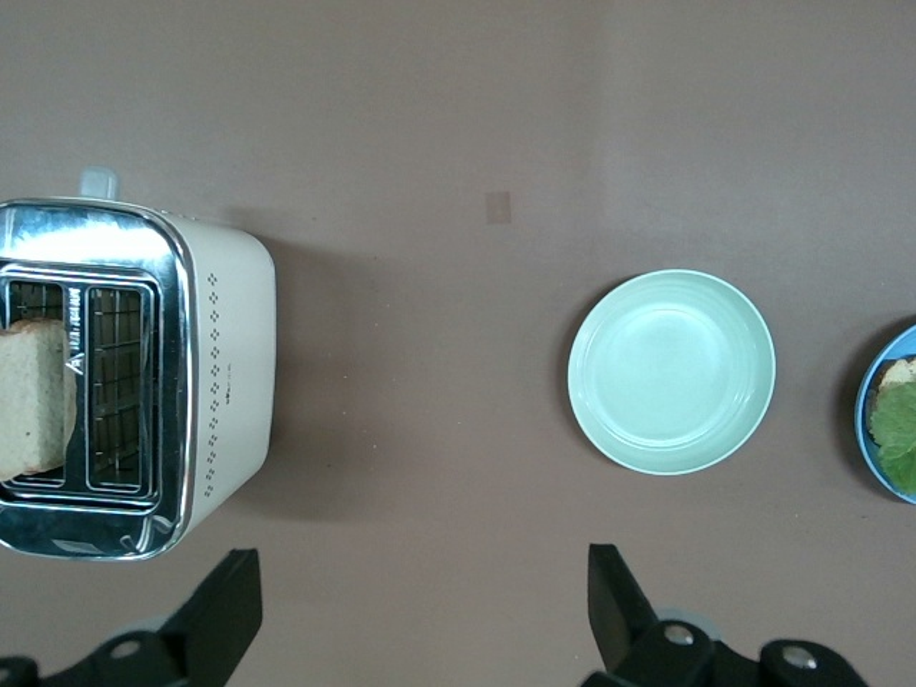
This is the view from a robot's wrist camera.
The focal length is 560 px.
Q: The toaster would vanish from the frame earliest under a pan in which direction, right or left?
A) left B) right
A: B) right
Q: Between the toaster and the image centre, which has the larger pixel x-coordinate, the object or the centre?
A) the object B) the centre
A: B) the centre
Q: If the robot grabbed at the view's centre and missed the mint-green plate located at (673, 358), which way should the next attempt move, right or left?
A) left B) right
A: B) right
